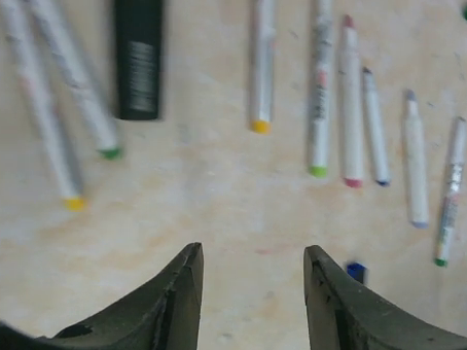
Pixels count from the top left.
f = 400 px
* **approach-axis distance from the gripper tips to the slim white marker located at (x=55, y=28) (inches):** 3.8
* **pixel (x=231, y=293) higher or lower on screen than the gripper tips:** lower
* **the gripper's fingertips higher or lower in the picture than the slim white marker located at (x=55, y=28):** lower
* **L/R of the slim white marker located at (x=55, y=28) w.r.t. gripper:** left
